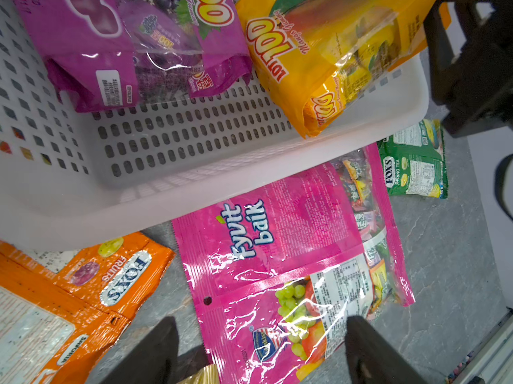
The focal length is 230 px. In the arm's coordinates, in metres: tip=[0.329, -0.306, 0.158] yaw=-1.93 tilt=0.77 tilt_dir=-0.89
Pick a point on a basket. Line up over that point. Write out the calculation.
Basket: pixel (59, 179)
Where the gripper would land: (196, 281)
Offset right in the picture ≈ -0.094 m
Offset up in the picture ≈ 0.067 m
Picture right, in the arm's axes = (cos(yaw), sin(yaw)) = (cos(-1.93), sin(-1.93)) = (-0.352, -0.936)
Picture up, in the arm's axes = (-sin(yaw), cos(yaw)) = (0.936, -0.352)
Move = offset right * picture right + offset up * picture up = -0.094 * (-0.352, -0.936) + 0.067 * (0.936, -0.352) = (0.096, 0.064) m
Goal = tip + move = (0.329, -0.306) + (0.096, 0.064) = (0.425, -0.242) m
Length of the move = sqrt(0.096^2 + 0.064^2) = 0.115 m
Lined up to begin with (within 0.02 m)? 0.115 >= 0.02, so no
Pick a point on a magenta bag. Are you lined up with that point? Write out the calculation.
Magenta bag: pixel (277, 291)
Where the gripper would land: (196, 281)
Offset right in the picture ≈ 0.076 m
Offset up in the picture ≈ -0.012 m
Picture right, in the arm's axes = (cos(yaw), sin(yaw)) = (cos(-1.93), sin(-1.93)) = (-0.352, -0.936)
Picture up, in the arm's axes = (-sin(yaw), cos(yaw)) = (0.936, -0.352)
Move = offset right * picture right + offset up * picture up = 0.076 * (-0.352, -0.936) + (-0.012) * (0.936, -0.352) = (-0.038, -0.067) m
Goal = tip + move = (0.329, -0.306) + (-0.038, -0.067) = (0.291, -0.373) m
Length of the move = sqrt((-0.038)^2 + (-0.067)^2) = 0.077 m
Lined up (within 0.02 m)? 0.077 >= 0.02, so no
